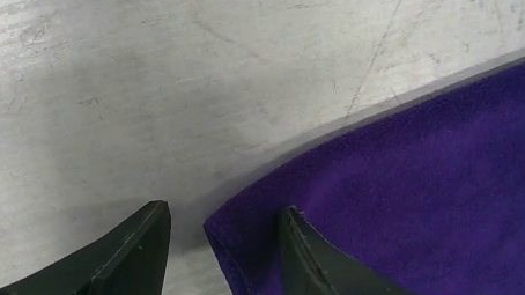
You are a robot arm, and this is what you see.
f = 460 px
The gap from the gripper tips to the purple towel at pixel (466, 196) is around 10 cm.
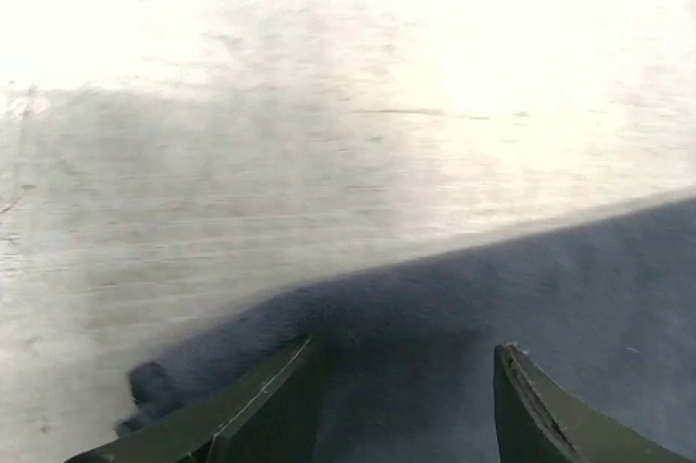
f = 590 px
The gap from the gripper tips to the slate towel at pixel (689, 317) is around 13 cm.
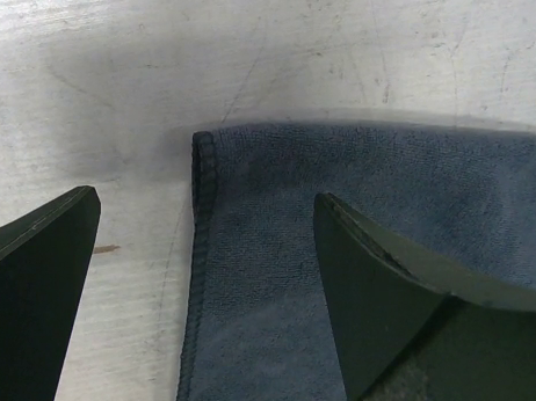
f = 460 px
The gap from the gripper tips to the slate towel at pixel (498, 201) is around 14 cm.
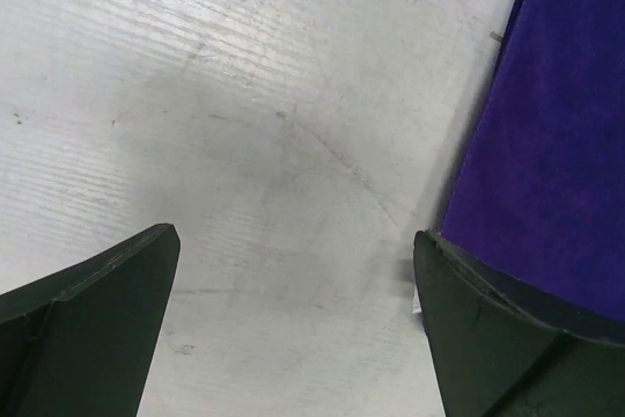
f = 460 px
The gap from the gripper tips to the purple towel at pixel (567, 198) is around 20 cm.
